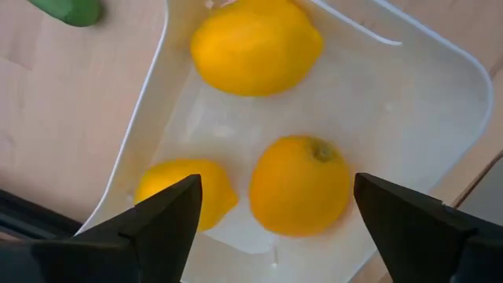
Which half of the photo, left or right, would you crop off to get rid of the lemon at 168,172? left
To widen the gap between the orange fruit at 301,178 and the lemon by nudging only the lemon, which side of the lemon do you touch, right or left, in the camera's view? right
